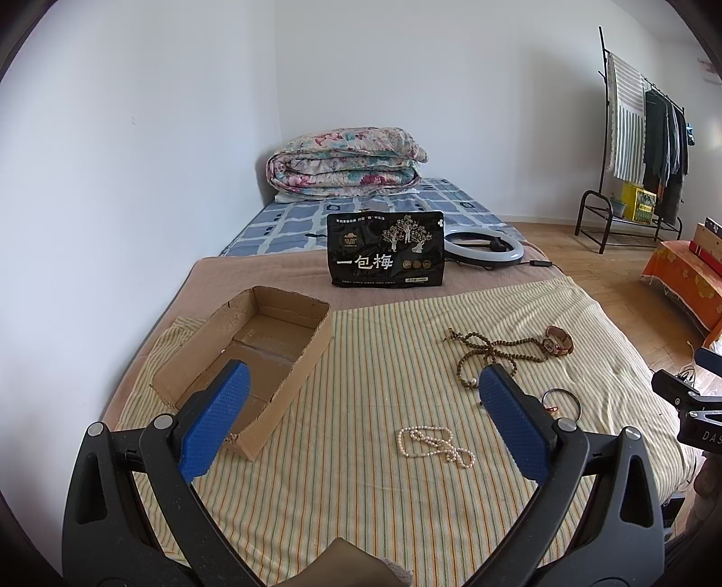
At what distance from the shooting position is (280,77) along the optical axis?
4.266 feet

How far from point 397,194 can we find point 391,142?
259mm

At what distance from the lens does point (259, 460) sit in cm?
26.7

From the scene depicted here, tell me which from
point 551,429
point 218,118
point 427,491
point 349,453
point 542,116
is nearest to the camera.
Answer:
point 551,429

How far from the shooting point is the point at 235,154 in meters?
0.910

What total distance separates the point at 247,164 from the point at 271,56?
2.684 feet

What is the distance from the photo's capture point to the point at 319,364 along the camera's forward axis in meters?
0.402

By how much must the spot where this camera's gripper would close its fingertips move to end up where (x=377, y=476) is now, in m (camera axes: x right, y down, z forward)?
(0.017, 0.175, 0.123)

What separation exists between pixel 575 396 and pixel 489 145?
1.764m

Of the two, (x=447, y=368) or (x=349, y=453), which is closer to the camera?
(x=349, y=453)

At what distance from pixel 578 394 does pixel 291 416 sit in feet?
1.363

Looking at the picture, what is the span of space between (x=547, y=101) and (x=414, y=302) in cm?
201.8

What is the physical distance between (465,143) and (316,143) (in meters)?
1.031

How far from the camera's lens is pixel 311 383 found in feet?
1.220

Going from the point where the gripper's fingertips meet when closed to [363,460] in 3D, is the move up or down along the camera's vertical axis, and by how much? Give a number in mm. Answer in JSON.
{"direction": "down", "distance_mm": 165}

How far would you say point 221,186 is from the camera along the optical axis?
32.44 inches

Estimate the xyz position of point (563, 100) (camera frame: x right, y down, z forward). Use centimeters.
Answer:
(150.9, -137.5, 131.5)

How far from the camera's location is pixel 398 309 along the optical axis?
50.5 centimetres

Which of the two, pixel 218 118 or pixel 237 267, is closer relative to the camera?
pixel 237 267

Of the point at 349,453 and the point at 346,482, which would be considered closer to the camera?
the point at 346,482

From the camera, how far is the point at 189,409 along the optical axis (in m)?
0.073

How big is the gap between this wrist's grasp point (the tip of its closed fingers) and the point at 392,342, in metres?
0.315

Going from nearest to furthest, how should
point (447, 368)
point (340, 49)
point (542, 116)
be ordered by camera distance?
point (447, 368) → point (340, 49) → point (542, 116)

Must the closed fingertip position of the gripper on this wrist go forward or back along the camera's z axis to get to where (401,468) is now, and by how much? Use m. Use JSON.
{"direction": "forward", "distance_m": 0.129}

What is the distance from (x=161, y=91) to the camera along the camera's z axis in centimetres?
41.4

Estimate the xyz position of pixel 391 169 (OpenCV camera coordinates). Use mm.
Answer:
(135, -538, 1220)

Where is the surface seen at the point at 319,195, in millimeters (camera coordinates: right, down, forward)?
(-197, -416, 1242)
